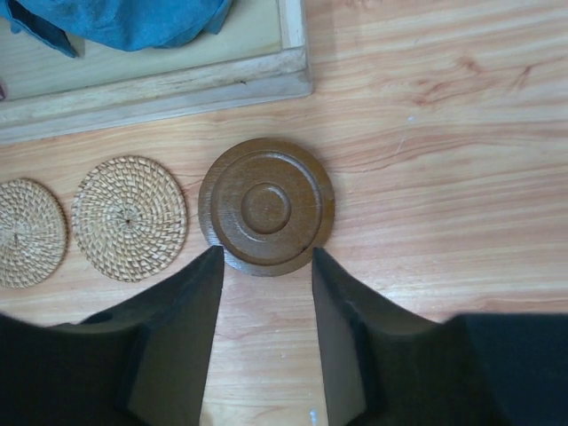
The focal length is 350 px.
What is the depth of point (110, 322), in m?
0.069
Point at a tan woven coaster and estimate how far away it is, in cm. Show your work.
Pixel: (129, 212)
Edges: (102, 163), (156, 272)
Span in pixels = sqrt((156 - 102)^2 + (272 - 163)^2) = 122 px
True span: about 10.5 cm
Distance from the camera = focal length * true span / span in pixels = 350 * 10.5 / 122 = 30.1 cm
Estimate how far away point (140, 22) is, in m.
0.245
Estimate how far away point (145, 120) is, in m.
0.292
